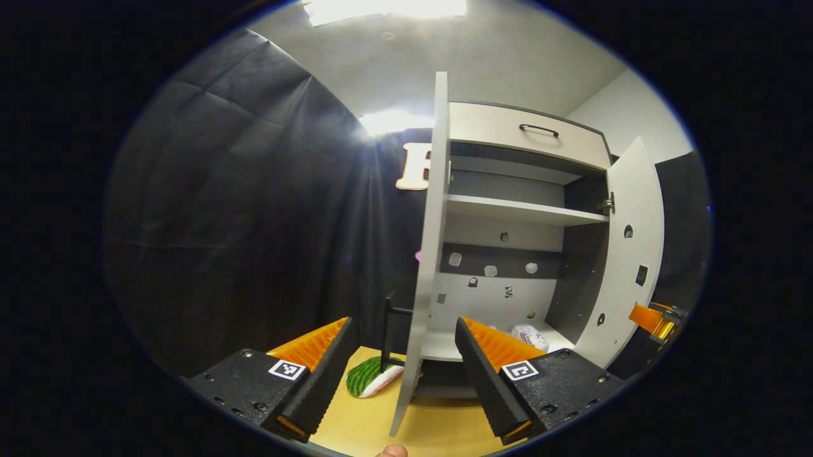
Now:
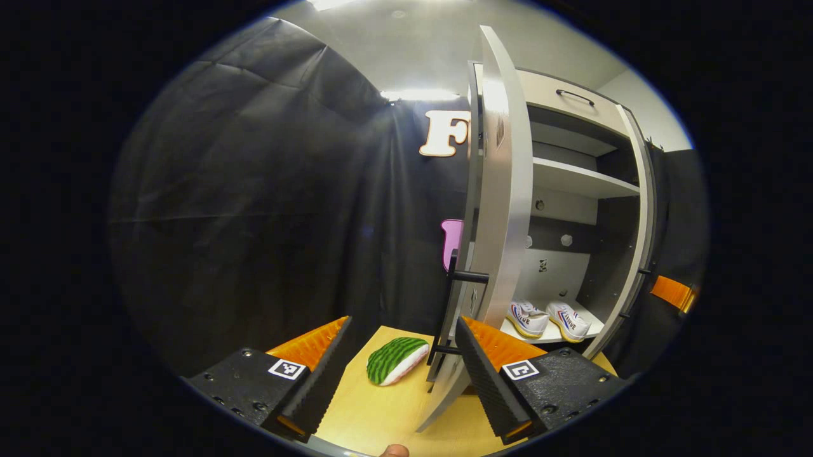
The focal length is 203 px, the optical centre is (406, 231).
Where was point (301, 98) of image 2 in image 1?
[286, 137]
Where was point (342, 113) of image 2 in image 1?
[324, 150]
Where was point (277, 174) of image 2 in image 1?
[265, 211]
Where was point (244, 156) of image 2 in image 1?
[235, 194]
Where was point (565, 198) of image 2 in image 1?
[530, 228]
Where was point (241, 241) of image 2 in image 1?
[234, 269]
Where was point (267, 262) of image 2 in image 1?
[256, 287]
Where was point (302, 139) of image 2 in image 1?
[287, 178]
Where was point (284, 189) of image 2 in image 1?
[271, 224]
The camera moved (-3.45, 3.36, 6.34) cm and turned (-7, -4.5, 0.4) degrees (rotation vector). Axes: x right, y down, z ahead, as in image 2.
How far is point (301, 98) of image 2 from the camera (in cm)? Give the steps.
Match in image 1: (286, 137)
Lens distortion: too large to triangulate
Depth by eye ≈ 34.2 cm
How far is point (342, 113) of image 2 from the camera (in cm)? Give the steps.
Match in image 1: (324, 150)
Lens distortion: too large to triangulate
Depth by eye ≈ 49.9 cm
